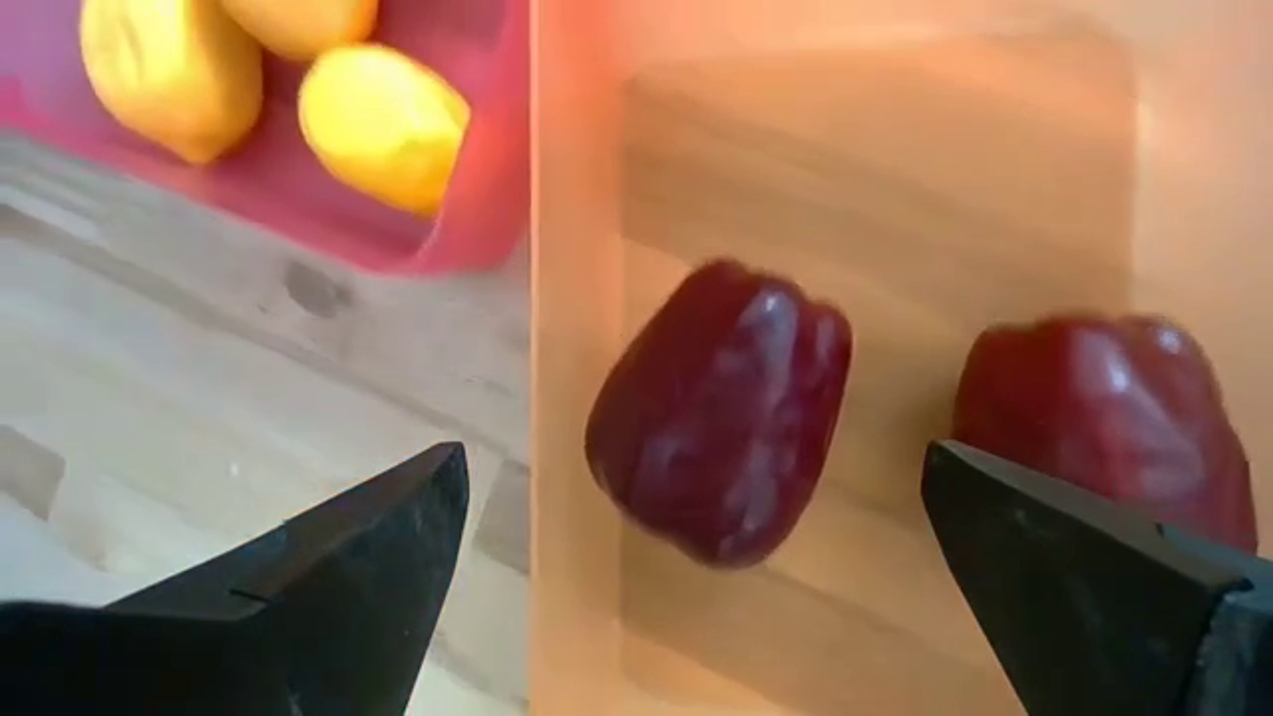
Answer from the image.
The width across the red fruit located at (713,416) works out to 63mm.
Of the yellow lemon located at (382,108) and the red fruit located at (713,416), the more remote from the camera is the yellow lemon.
